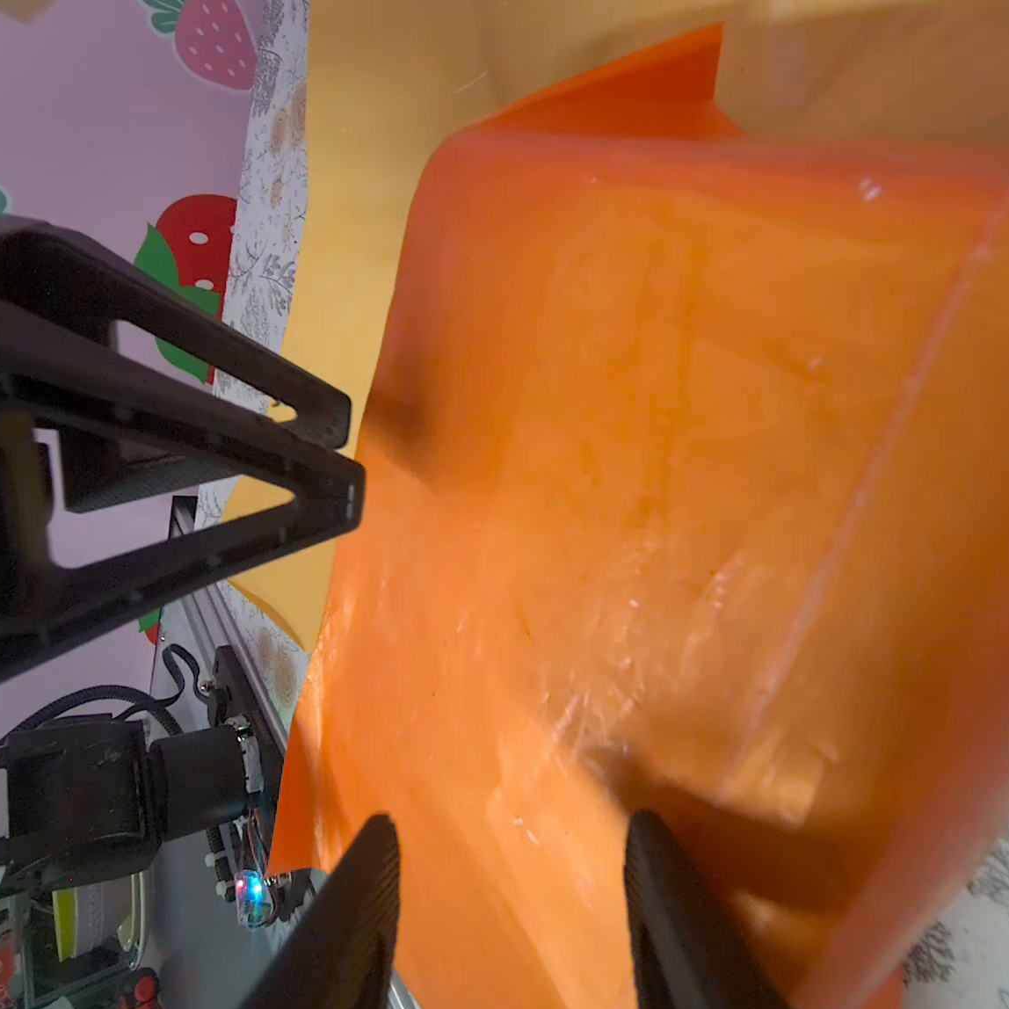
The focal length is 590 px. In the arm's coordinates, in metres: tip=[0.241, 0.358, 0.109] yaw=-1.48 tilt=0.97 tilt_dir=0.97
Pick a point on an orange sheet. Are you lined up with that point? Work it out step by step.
Orange sheet: at (807, 437)
Going straight down, the gripper lands at: (577, 821)
Error right in the image ≈ 0.042 m
Error up in the image ≈ 0.058 m
Image right, in the arm's axes = (cos(yaw), sin(yaw)) = (cos(-1.48), sin(-1.48)) = (0.091, -0.996)
Image up, in the arm's axes = (-sin(yaw), cos(yaw)) = (0.996, 0.091)
Move = error right × image right + error up × image up = 0.042 × (0.091, -0.996) + 0.058 × (0.996, 0.091) = (0.062, -0.037) m
Target = tip + move = (0.241, 0.358) + (0.062, -0.037) = (0.303, 0.321) m
Distance to move = √(0.062² + (-0.037)²) = 0.072 m
Lined up (within 0.02 m)? 0.072 ≥ 0.02, so no
